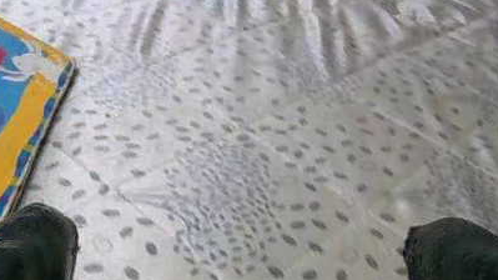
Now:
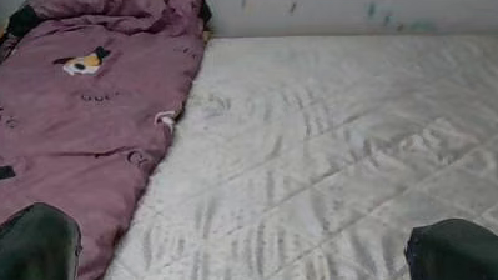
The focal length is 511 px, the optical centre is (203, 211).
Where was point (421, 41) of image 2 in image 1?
out of view
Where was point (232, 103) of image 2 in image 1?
out of view
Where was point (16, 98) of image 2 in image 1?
out of view
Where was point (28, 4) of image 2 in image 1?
out of view
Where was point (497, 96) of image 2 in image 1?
out of view
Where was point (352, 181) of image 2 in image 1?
out of view
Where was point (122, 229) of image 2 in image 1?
out of view
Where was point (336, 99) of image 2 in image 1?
out of view
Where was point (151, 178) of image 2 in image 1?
out of view
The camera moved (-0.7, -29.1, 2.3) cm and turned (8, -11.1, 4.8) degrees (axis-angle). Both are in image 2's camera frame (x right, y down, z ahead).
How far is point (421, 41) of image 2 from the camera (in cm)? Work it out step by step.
Match in image 1: out of view, so can't triangulate
Depth by eye ~ 115.6 cm
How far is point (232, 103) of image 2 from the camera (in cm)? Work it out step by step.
Match in image 1: out of view, so can't triangulate
Depth by eye ~ 94.7 cm
